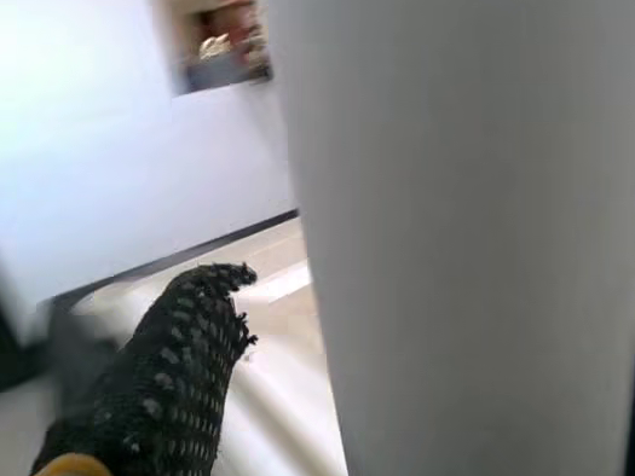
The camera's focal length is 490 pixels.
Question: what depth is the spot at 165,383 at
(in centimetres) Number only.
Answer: 6.4

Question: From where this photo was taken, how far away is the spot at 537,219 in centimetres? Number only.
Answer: 4.7

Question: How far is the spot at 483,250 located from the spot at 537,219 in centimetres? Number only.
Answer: 0.6

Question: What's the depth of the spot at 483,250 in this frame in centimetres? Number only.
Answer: 5.1

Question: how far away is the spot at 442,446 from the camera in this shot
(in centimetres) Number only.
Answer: 5.7

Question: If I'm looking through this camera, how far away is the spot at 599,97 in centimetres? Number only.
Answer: 4.3

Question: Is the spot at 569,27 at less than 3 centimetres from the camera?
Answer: Nope

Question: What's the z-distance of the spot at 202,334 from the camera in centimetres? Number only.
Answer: 7.5

